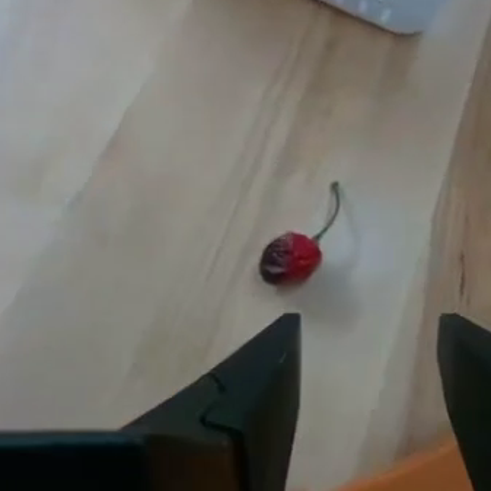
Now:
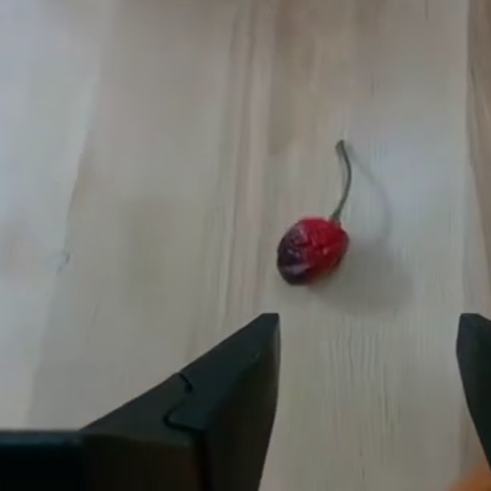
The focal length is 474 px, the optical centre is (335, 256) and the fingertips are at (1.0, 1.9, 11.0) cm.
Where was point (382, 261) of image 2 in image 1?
[343, 285]
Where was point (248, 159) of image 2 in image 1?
[257, 172]
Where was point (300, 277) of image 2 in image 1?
[276, 277]
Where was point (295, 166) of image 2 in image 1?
[292, 191]
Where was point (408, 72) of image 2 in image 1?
[402, 148]
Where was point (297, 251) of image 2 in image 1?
[281, 256]
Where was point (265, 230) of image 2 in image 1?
[255, 234]
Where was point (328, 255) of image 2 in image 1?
[303, 267]
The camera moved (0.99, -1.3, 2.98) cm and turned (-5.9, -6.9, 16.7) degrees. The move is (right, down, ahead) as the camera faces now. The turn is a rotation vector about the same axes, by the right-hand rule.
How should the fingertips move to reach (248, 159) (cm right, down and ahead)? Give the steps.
Match in image 1: (257, 172)
Lens distortion: small
With the camera's turn undone = (257, 172) rotated by (5.9, 6.9, -16.7) degrees = (285, 141)
Parallax in x = 285 - 248 = 37 px
Pixels from centre = 285 - 335 = -50 px
Depth = (focal length * move right - pixels from centre * move ahead) / parallax = (474 * 0.99 - (-50) * 2.98) / 37 = (469.26 - (-149)) / 37 = 618.26 / 37 = 16.7 cm
Right of the camera = (x - centre x) * depth / focal length = (248 - 335) * 16.7 / 474 = -3.1 cm
Down from the camera = (y - centre y) * depth / focal length = (159 - 256) * 16.7 / 474 = -3.4 cm
From the fingertips = (right, down, depth) - fingertips = (-3.1, -3.4, 16.7) - (1.0, 1.9, 11.0) = (-4.1, -5.3, 5.7) cm
Is that point where the fingertips would close? no
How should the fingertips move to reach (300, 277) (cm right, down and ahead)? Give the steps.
Match in image 1: (276, 277)
Lens distortion: small
With the camera's turn undone = (276, 277) rotated by (5.9, 6.9, -16.7) degrees = (334, 237)
Parallax in y = 237 - 277 = -40 px
Pixels from centre = 237 - 256 = -19 px
Depth = (focal length * move down - pixels from centre * move ahead) / parallax = (474 * (-1.3) - (-19) * 2.98) / (-40) = (-616.2 - (-56.62)) / (-40) = -559.58 / (-40) = 14.0 cm
Right of the camera = (x - centre x) * depth / focal length = (300 - 335) * 14.0 / 474 = -1.0 cm
Down from the camera = (y - centre y) * depth / focal length = (277 - 256) * 14.0 / 474 = 0.6 cm
From the fingertips = (right, down, depth) - fingertips = (-1.0, 0.6, 14.0) - (1.0, 1.9, 11.0) = (-2.0, -1.3, 3.0) cm
Is that point where the fingertips would close? no
